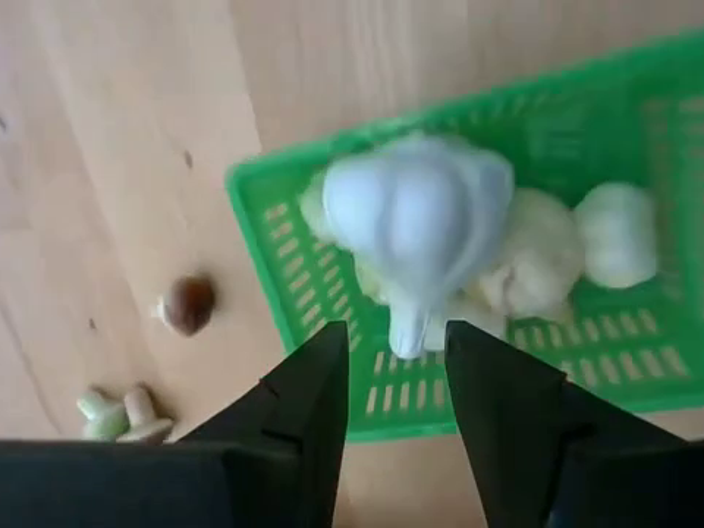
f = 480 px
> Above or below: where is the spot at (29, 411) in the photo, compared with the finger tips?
below
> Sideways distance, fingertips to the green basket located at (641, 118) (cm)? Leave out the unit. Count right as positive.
+9.4
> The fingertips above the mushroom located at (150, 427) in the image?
yes
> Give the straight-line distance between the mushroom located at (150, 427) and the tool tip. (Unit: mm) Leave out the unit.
212
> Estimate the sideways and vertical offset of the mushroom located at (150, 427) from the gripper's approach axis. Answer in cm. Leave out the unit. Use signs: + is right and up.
-12.5, -11.9
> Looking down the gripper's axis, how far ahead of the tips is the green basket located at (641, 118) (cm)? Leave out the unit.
8.3
